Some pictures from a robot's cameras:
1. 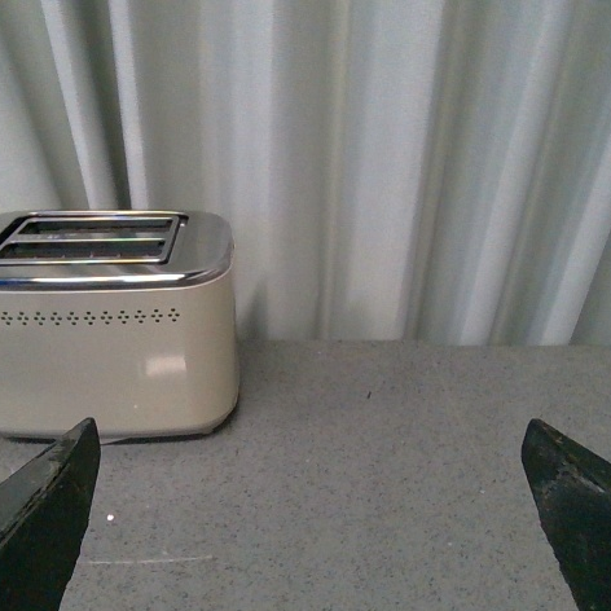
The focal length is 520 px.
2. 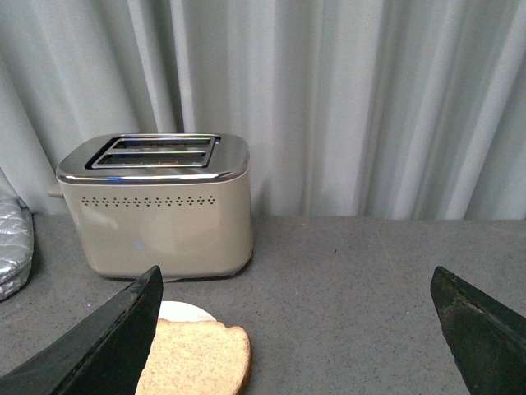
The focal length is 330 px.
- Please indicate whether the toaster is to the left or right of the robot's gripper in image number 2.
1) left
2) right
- 1) left
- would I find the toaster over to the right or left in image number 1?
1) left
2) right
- 1) left
